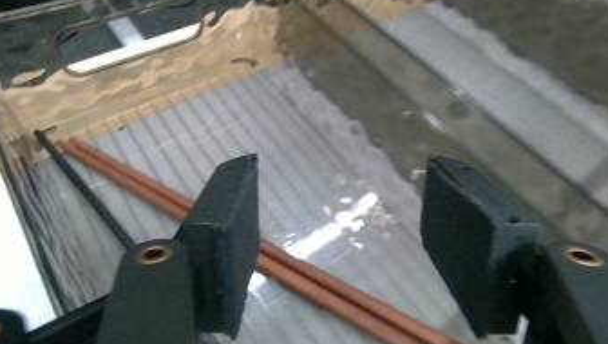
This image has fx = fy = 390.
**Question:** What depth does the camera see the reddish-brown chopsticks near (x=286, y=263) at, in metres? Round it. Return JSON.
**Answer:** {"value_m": 0.20}

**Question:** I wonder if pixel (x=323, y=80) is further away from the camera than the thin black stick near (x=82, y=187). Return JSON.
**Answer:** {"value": true}

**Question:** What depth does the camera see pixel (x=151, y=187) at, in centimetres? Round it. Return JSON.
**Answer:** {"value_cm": 21}

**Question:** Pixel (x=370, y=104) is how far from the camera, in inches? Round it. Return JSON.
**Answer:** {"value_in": 9}

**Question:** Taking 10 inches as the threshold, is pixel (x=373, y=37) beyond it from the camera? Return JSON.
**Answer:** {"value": false}

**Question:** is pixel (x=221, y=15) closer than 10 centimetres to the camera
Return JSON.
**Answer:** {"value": false}

